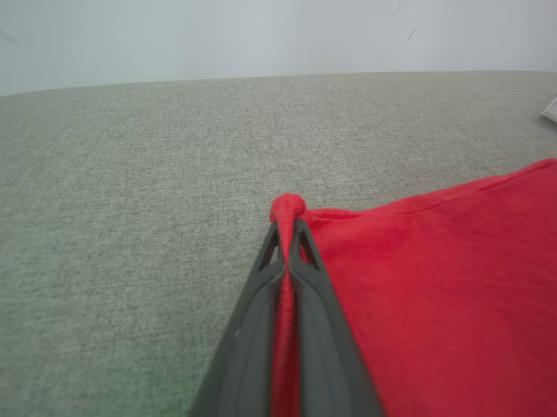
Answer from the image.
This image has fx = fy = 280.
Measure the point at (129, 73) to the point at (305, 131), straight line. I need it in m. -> Estimated: 0.309 m.
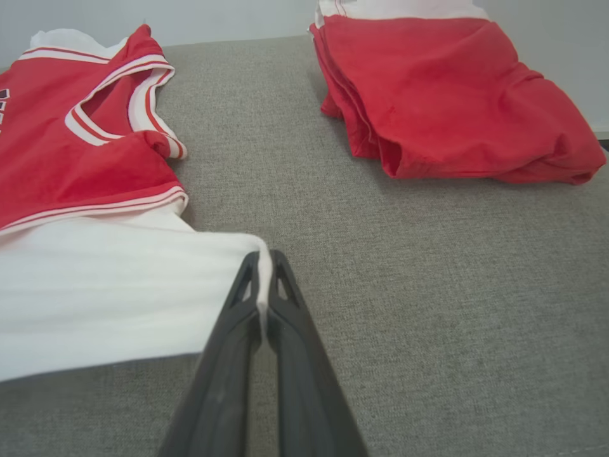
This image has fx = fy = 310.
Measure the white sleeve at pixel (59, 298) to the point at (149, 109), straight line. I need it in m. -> Estimated: 0.158 m.
